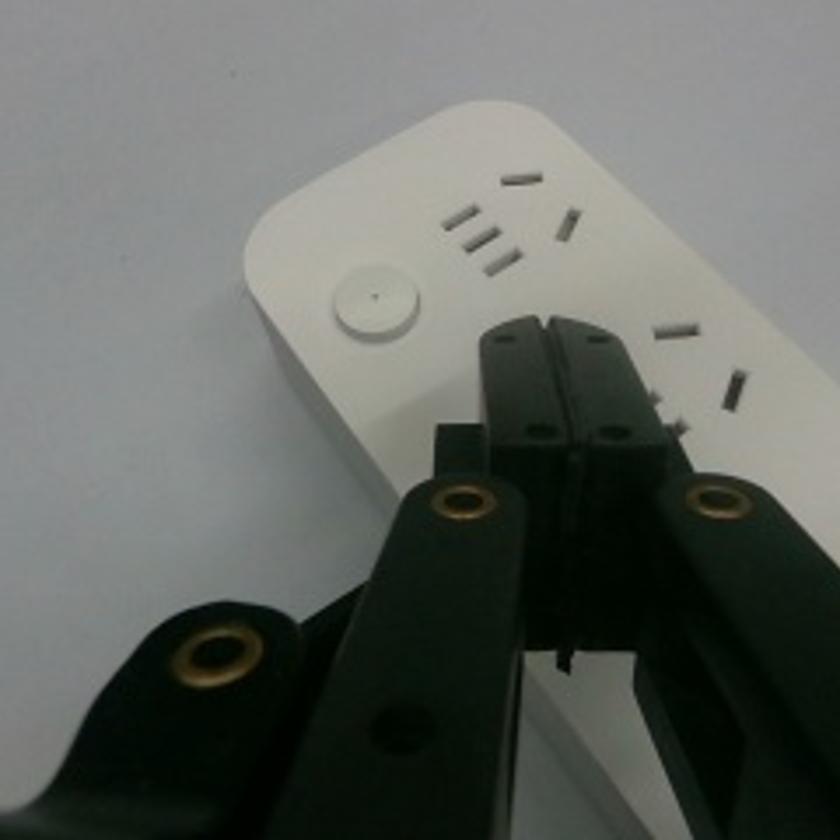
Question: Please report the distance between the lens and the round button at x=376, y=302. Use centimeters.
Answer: 12.7 centimeters, roughly.

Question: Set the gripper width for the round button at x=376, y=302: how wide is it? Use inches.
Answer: Maybe 0.6 inches.

